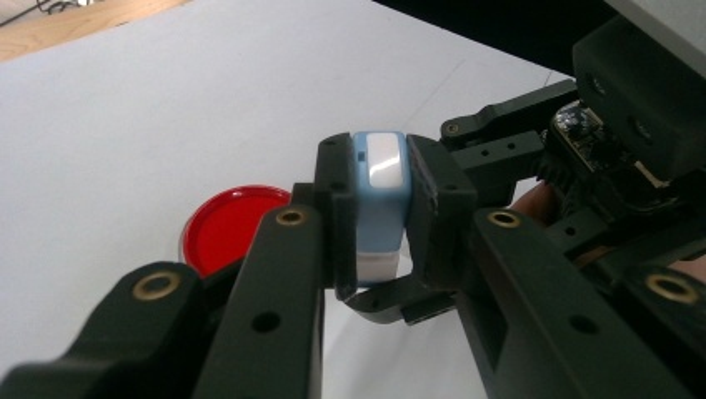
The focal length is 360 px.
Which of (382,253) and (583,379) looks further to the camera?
(382,253)

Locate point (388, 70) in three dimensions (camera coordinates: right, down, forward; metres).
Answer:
(0.037, -0.136, 0.378)

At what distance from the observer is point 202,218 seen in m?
0.208

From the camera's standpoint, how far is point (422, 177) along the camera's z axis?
9.3cm

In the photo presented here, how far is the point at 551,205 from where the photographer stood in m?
0.161

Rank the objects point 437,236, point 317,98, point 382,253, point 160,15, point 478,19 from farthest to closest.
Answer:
1. point 478,19
2. point 160,15
3. point 317,98
4. point 382,253
5. point 437,236

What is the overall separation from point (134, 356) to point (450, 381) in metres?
0.173

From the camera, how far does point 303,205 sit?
3.32 inches

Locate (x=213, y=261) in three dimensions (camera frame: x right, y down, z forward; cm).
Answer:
(-7.5, 3.3, 19.3)

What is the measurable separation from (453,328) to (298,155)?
162 millimetres

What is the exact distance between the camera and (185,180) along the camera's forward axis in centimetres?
24.3

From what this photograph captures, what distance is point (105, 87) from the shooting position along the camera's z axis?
0.293m

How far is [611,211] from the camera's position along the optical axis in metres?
0.116

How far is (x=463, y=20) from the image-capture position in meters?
0.618

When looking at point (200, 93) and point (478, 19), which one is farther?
point (478, 19)

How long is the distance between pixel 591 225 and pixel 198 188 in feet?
0.718

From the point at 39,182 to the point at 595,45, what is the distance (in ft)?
0.965
